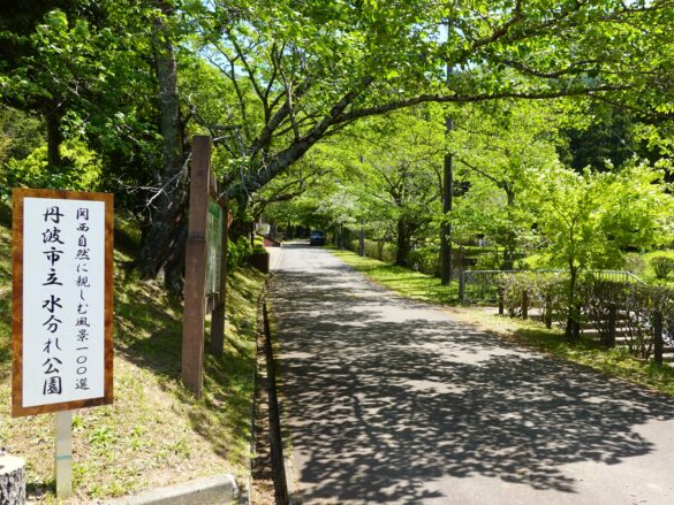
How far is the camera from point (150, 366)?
21.0ft

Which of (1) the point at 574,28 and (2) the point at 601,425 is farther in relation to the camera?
(1) the point at 574,28

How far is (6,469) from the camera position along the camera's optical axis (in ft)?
11.7

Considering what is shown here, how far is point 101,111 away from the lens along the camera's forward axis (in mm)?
8282

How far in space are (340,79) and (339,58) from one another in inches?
16.1

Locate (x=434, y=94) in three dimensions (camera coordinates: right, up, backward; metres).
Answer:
(1.75, 2.81, -9.47)

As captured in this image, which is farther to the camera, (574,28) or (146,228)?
(146,228)

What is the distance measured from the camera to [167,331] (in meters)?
8.06

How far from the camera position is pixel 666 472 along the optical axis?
15.4 feet

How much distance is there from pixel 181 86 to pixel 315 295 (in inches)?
299

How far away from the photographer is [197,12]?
667 cm

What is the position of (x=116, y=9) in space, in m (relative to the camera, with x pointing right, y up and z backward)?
(-3.81, 4.23, -9.61)

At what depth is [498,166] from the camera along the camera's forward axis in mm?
18486

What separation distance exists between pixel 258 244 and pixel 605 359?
946 inches

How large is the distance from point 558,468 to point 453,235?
682 inches

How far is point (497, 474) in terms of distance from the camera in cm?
472

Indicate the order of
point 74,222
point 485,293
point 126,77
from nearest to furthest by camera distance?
point 74,222
point 126,77
point 485,293

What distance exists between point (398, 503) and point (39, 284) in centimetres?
318

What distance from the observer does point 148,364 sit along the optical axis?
6456 mm

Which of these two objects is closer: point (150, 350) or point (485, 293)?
point (150, 350)

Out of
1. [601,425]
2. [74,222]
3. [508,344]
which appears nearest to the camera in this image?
[74,222]

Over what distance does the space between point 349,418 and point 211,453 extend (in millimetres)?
1859

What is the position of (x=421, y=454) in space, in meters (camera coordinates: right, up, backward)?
(0.82, -1.98, -5.19)
